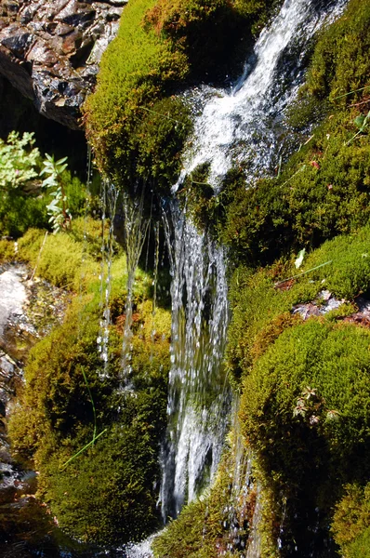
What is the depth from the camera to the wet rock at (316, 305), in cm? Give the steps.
Edge pixels: (293, 312), (343, 301)
True span across the line of sight ≈ 31.8 cm
Span in the image = √((343 − 293)² + (312 − 301)²) = 51 px
Focal length ≈ 590 px
Depth = focal length × true span / span in the image = 590 × 31.8 / 51 = 367.9 cm
